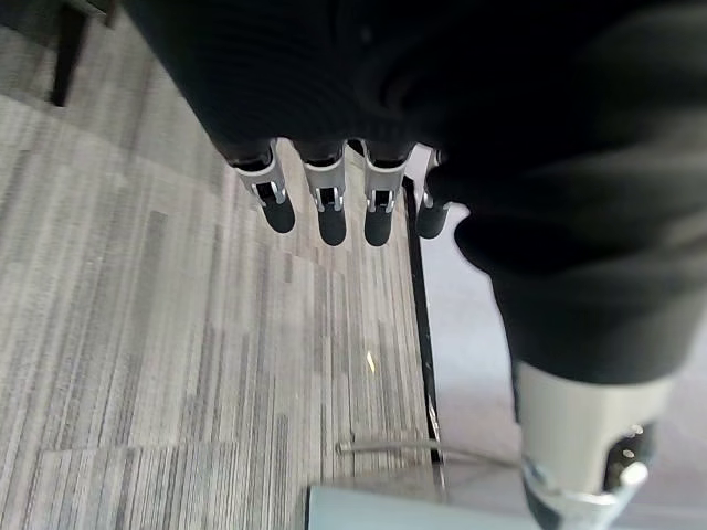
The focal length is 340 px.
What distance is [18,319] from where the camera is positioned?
1.584ft

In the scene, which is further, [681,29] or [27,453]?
[27,453]

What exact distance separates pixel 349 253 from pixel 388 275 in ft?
0.645

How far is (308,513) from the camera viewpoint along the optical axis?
71.8cm

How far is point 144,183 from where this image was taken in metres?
0.650

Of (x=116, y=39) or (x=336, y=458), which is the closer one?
(x=116, y=39)

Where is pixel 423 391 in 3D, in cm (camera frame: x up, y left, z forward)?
(-36.3, -21.3, 118.4)

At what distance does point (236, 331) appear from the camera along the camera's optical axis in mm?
738

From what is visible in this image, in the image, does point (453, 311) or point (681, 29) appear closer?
point (681, 29)

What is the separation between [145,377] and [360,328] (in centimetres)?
58.0

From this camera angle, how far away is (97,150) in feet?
1.968

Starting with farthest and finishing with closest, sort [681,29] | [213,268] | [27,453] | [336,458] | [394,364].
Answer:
[394,364] > [336,458] > [213,268] > [27,453] > [681,29]

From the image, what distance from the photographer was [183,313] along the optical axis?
65.9 centimetres

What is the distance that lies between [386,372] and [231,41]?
3.546ft

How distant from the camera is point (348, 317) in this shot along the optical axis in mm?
1011

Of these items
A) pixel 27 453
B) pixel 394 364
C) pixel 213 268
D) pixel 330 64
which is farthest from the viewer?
pixel 394 364

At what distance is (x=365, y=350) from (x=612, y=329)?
0.986 meters

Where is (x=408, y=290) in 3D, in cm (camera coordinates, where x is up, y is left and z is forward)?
(-2.0, -17.4, 128.1)

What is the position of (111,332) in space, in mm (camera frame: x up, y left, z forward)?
(-77, 407, 564)

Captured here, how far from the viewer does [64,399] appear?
50.4cm

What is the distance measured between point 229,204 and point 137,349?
359mm

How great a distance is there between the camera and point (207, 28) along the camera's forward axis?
0.060 meters

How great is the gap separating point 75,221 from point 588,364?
2.339 ft
